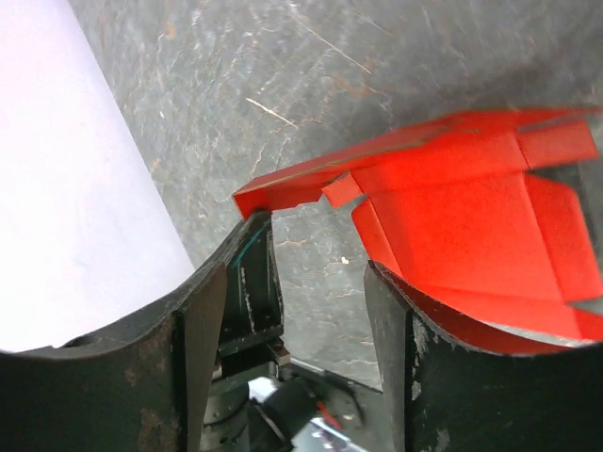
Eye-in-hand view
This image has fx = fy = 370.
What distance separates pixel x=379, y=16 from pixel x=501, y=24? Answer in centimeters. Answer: 7.3cm.
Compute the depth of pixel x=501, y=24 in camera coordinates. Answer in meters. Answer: 0.182m.
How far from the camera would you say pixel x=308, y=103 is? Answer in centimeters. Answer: 29.6cm.
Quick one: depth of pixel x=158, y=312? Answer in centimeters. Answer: 9.5cm.
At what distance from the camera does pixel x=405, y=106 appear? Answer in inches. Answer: 9.3in.
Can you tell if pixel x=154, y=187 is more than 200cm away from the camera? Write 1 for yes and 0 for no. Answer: 0
